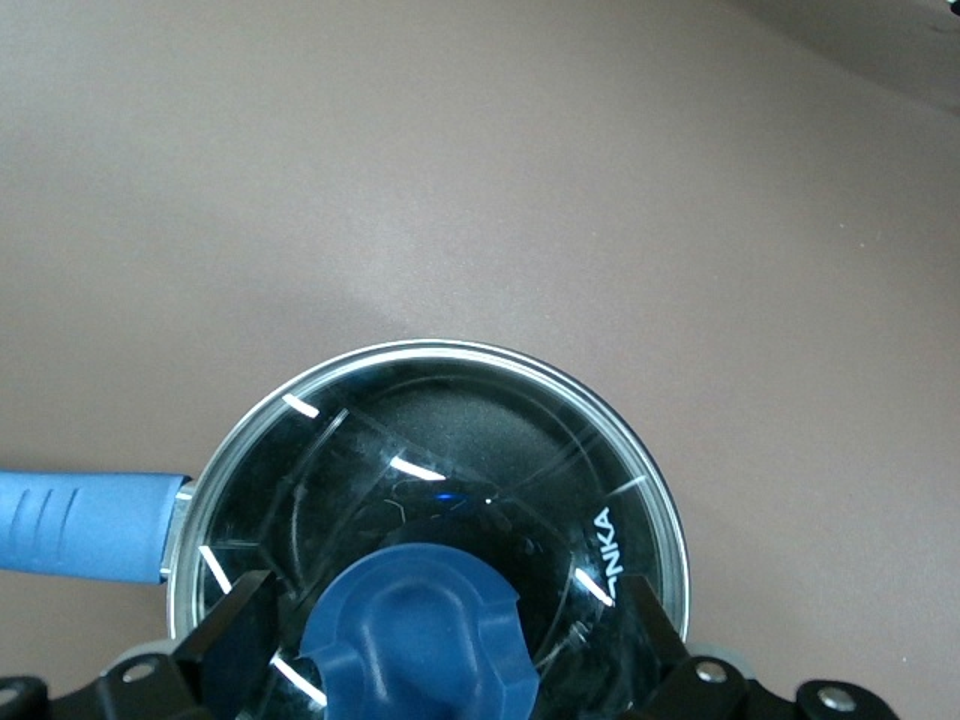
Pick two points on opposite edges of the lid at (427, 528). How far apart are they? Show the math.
Real size ≈ 16.8 cm
Opposite edges: (185, 527), (680, 530)
Size in pixels = √((680 - 185)² + (530 - 527)²) = 495 px
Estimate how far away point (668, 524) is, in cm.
19.0
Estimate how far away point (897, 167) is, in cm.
29.5
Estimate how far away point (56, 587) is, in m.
0.273
